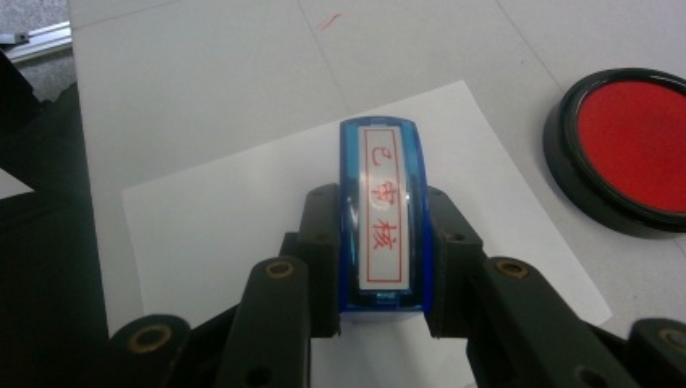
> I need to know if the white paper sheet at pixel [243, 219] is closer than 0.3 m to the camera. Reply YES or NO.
YES
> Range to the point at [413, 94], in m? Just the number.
0.153
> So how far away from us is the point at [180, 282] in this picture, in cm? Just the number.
12.3
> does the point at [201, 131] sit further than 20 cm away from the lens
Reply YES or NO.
NO
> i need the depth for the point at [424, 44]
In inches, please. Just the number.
6.4
